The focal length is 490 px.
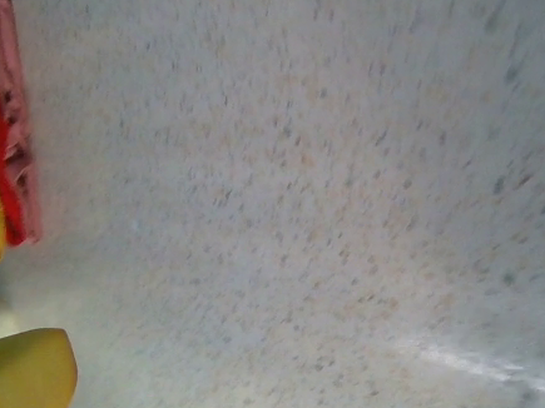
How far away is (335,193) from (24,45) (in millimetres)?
351

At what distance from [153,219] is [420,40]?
0.709ft

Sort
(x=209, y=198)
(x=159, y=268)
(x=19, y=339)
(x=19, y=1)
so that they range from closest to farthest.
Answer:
(x=19, y=339) → (x=209, y=198) → (x=159, y=268) → (x=19, y=1)

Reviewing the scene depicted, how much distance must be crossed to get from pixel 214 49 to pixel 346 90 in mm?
86

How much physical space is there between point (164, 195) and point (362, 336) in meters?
0.155

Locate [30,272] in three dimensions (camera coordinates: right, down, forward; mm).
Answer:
(-252, 70, 535)

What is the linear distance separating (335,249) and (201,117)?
10.7 cm

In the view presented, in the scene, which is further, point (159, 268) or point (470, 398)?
point (159, 268)

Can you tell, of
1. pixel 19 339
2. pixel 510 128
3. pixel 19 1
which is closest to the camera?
pixel 19 339

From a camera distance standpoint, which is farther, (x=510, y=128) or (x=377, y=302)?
(x=377, y=302)

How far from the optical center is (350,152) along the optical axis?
198mm

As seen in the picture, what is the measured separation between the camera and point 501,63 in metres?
0.147

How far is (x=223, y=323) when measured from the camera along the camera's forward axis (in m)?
0.290

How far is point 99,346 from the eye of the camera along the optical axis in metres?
0.436

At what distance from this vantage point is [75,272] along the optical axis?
0.441m

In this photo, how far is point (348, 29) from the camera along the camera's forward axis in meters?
0.186

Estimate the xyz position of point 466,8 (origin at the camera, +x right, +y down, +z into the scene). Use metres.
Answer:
(0.063, -0.064, 0.151)

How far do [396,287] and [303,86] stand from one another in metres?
0.092

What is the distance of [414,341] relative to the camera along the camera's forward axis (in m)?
0.195

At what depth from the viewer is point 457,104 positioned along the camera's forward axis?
161 millimetres

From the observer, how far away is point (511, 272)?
16.0 cm

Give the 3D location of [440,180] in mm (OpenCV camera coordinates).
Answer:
(60, -8, 172)

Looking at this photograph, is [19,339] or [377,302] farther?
[377,302]
